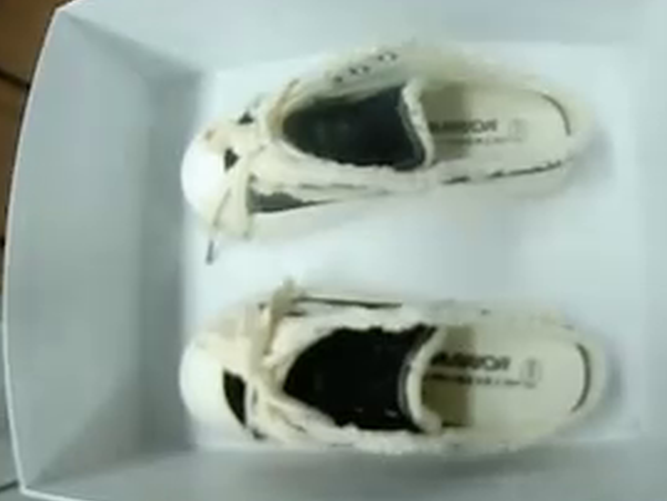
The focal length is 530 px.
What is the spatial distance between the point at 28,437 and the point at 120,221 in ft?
0.53

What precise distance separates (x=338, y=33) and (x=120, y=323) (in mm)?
248

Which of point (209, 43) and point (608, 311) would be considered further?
point (209, 43)

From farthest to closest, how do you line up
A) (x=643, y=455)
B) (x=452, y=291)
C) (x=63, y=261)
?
(x=452, y=291)
(x=63, y=261)
(x=643, y=455)

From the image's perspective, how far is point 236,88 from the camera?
1.280 ft

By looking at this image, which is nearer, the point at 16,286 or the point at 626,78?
the point at 16,286

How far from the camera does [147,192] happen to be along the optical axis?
0.39 meters

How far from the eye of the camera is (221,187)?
0.33 meters

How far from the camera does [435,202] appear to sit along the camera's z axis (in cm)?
34.3

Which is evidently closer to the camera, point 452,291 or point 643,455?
point 643,455

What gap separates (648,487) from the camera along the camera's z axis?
191 mm

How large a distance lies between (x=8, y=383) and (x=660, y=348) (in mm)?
382

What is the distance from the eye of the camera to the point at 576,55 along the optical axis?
33.7 cm

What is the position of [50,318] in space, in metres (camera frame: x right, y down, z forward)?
(-0.171, 0.032, 0.280)

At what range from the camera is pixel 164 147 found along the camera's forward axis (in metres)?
0.40

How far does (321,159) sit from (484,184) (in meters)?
0.10

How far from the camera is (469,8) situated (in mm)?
312

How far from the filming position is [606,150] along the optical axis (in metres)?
0.32

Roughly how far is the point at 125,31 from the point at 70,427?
25.2 centimetres

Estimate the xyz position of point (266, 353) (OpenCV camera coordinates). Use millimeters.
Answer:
(-37, 54, 276)

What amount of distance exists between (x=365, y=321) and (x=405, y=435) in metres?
0.06

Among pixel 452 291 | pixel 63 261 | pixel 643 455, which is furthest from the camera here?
pixel 452 291

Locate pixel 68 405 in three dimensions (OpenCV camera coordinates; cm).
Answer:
(-16.9, 8.5, 28.5)
